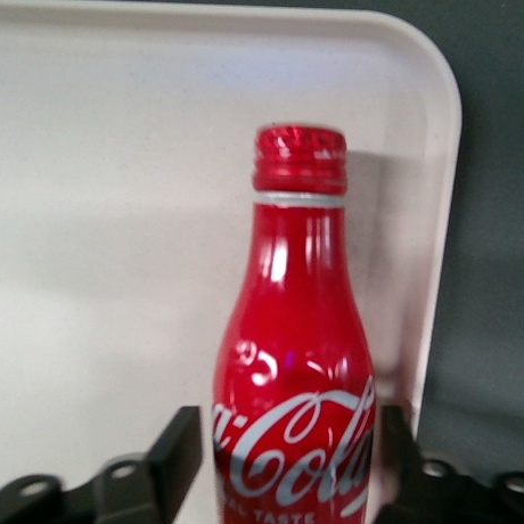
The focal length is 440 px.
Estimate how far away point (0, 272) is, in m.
0.188
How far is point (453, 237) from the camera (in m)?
0.164
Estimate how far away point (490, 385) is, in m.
0.168
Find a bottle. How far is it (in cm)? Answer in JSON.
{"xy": [297, 377], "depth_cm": 12.3}
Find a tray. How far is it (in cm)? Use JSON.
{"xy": [115, 171], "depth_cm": 17.6}
